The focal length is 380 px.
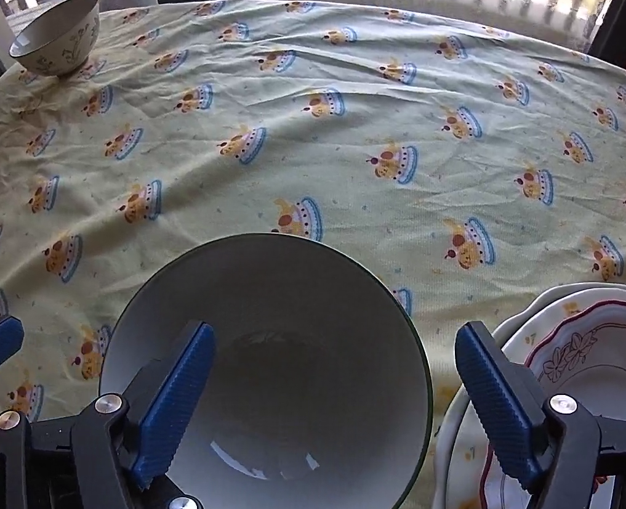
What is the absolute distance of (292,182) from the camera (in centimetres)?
26.8

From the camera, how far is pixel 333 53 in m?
0.33

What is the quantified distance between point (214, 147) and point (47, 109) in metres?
0.24

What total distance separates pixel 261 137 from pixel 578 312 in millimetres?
249

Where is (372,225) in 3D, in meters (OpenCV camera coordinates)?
(0.039, -0.019, 0.251)

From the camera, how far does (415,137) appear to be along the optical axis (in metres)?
0.28

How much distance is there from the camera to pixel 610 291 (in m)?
0.17

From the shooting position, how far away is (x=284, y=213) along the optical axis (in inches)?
10.12

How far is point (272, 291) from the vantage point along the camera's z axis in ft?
0.51

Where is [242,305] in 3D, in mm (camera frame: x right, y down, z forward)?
(-30, 22, 159)

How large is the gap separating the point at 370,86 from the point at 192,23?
23.7 cm

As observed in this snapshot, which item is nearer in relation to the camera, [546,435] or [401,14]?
[546,435]

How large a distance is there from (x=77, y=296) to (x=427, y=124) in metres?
0.30

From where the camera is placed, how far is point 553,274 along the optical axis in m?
0.23

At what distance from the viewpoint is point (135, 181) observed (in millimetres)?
272

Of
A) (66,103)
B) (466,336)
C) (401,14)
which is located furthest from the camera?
(401,14)

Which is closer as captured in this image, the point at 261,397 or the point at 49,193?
the point at 261,397

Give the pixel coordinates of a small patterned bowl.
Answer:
(58, 36)
